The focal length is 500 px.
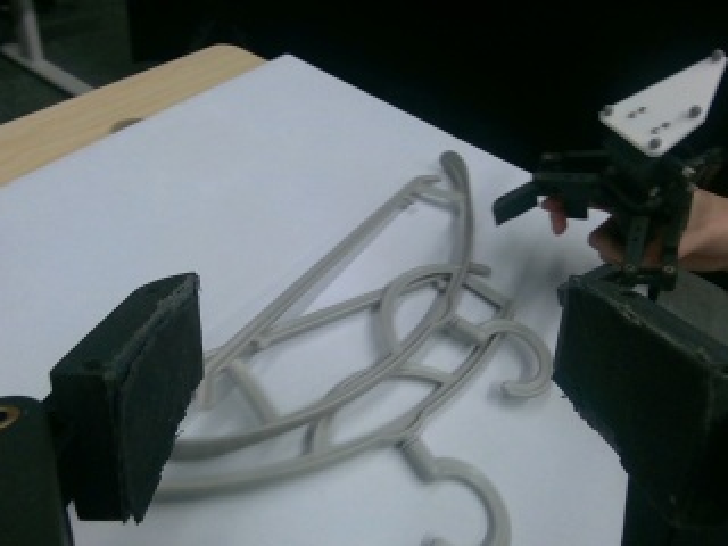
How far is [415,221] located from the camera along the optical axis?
1.575 feet

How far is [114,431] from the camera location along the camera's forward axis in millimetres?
65

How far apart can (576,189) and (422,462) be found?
24.0 cm

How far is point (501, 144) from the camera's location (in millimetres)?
939

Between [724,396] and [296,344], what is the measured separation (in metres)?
0.300

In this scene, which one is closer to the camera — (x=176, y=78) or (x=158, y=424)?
(x=158, y=424)

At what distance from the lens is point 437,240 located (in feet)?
1.544

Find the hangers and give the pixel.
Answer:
(390, 331)

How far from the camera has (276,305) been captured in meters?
0.367

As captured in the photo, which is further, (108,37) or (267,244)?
(108,37)

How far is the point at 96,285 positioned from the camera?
0.340 m

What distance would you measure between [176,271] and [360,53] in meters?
0.764

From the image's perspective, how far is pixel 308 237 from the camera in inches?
16.86

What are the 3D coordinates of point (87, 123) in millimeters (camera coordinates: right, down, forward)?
(-284, -153, 490)

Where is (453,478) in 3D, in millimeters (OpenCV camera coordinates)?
(56, 129, 311)

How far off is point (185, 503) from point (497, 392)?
0.224 metres

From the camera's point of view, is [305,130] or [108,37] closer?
[305,130]

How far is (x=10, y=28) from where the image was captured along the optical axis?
182.1 cm
